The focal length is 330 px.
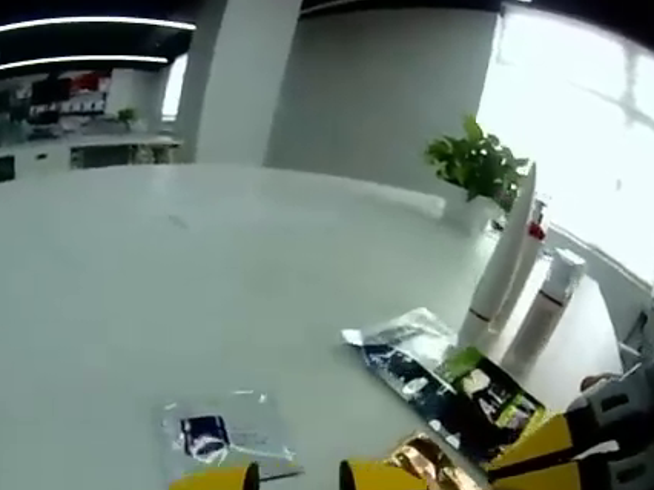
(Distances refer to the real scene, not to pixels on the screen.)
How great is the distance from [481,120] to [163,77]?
4.97 meters

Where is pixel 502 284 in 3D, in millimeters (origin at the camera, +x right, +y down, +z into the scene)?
(161, 29, 265)

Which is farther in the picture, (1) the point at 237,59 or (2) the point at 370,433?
(1) the point at 237,59

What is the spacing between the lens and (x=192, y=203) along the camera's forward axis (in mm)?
520

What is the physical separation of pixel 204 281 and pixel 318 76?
3317 millimetres

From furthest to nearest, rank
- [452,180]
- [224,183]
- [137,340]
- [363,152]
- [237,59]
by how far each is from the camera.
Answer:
1. [363,152]
2. [237,59]
3. [452,180]
4. [224,183]
5. [137,340]

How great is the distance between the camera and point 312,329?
9.88 inches

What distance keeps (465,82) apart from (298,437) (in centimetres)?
268.0

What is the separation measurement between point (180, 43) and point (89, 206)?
547.5 centimetres

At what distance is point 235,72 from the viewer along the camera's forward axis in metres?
2.38

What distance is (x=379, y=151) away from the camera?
2.70 metres

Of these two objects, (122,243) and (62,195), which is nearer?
(122,243)

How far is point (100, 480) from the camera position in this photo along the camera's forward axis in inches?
3.47

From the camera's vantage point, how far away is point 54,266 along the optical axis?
9.38 inches

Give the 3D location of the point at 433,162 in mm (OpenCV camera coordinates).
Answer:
(372, -301, 1077)

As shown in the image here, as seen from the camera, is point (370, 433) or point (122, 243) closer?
point (370, 433)

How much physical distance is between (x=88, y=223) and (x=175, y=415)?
0.35 m

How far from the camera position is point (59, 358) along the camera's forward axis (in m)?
0.14

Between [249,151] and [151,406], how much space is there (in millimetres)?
2857

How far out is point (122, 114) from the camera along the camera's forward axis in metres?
3.63

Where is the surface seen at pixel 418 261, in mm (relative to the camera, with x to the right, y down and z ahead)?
(144, 23, 502)

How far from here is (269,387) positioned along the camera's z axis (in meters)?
0.18

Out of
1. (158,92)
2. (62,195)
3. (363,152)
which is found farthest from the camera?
(158,92)
